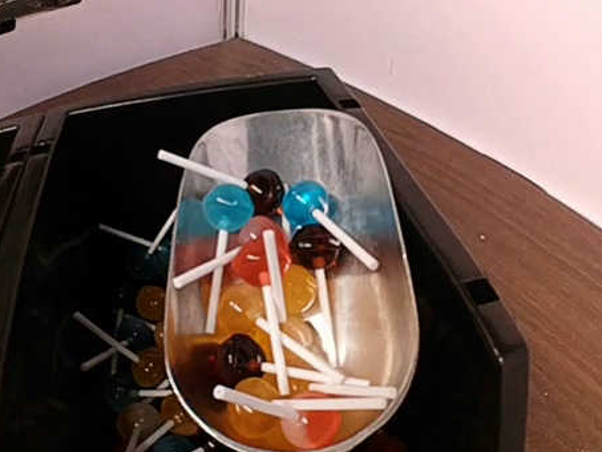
Q1. In this picture, how far from the camera is the spot at (461, 138)?
A: 5.3 in B: 10.5 in C: 20.7 in D: 40.9 in
A1. C: 20.7 in

Q2. Estimate, in the real 3D scene, the distance from the spot at (157, 146) to the spot at (461, 138).
A: 26.8 in B: 11.0 in C: 7.0 in D: 17.2 in
A2. D: 17.2 in

Q3. The spot at (154, 69) or the spot at (33, 450): which one is nearer the camera?
A: the spot at (33, 450) B: the spot at (154, 69)
A3. A: the spot at (33, 450)

